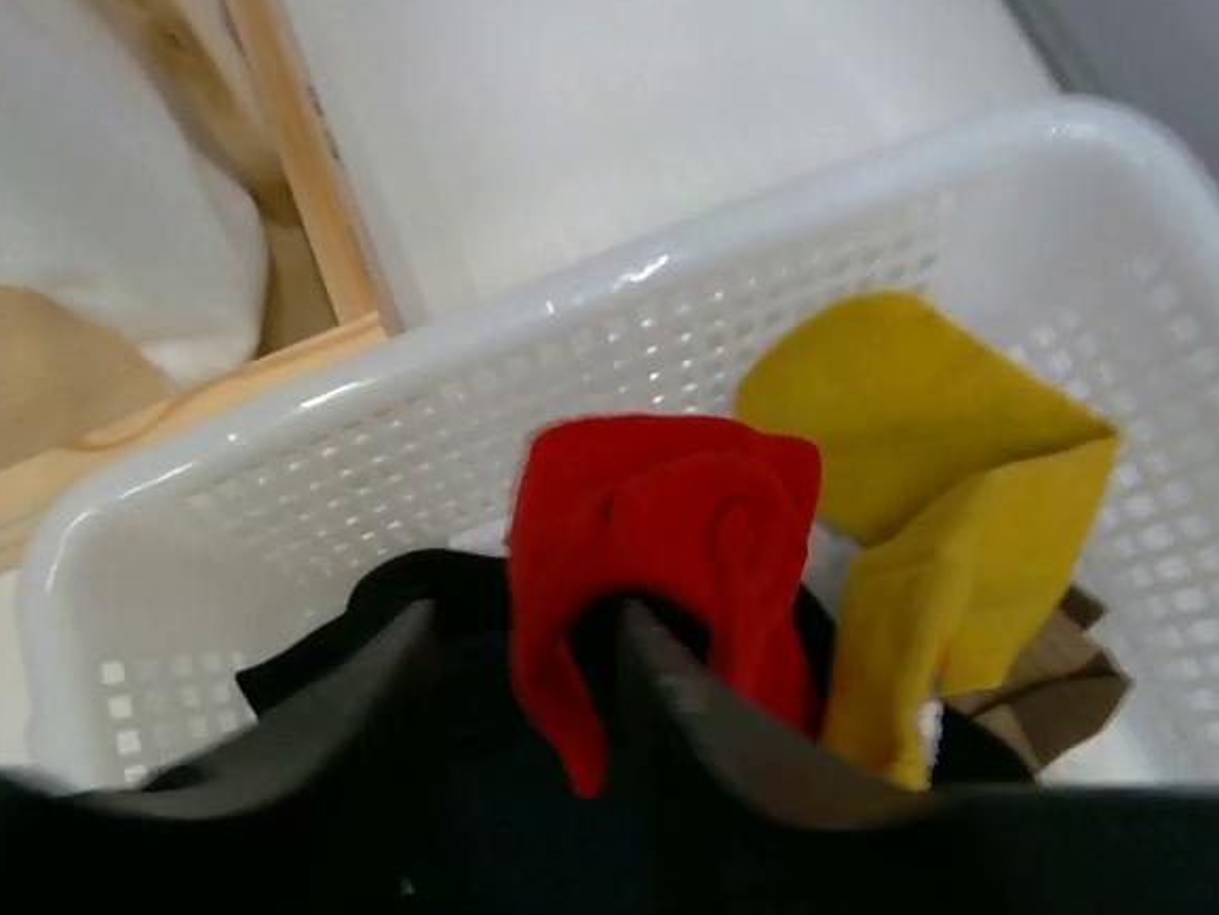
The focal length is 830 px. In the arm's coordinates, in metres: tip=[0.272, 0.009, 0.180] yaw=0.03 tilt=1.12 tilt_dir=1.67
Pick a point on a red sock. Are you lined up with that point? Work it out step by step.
Red sock: pixel (688, 511)
Where the gripper would land if lowered vertically: (531, 618)
Offset right in the picture: about 0.030 m
Offset up in the picture: about 0.020 m
Picture right, in the arm's axes = (cos(yaw), sin(yaw)) = (cos(0.03), sin(0.03)) = (1.000, 0.030)
Picture up, in the arm's axes = (-sin(yaw), cos(yaw)) = (-0.030, 1.000)
Move = offset right * picture right + offset up * picture up = 0.030 * (1.000, 0.030) + 0.020 * (-0.030, 1.000) = (0.029, 0.021) m
Target = tip + move = (0.272, 0.009) + (0.029, 0.021) = (0.301, 0.030) m
Distance to move = sqrt(0.029^2 + 0.021^2) = 0.036 m
Lined up (within 0.02 m)? 0.036 >= 0.02, so no
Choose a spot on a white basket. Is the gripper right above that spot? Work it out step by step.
White basket: pixel (1059, 226)
Where the gripper would land if lowered vertically: (531, 618)
Offset right in the picture: about 0.145 m
Offset up in the picture: about 0.123 m
Picture right, in the arm's axes = (cos(yaw), sin(yaw)) = (cos(0.03), sin(0.03)) = (1.000, 0.030)
Picture up, in the arm's axes = (-sin(yaw), cos(yaw)) = (-0.030, 1.000)
Move = offset right * picture right + offset up * picture up = 0.145 * (1.000, 0.030) + 0.123 * (-0.030, 1.000) = (0.141, 0.127) m
Target = tip + move = (0.272, 0.009) + (0.141, 0.127) = (0.413, 0.136) m
Distance to move = sqrt(0.141^2 + 0.127^2) = 0.190 m
Lined up (within 0.02 m)? 0.190 >= 0.02, so no
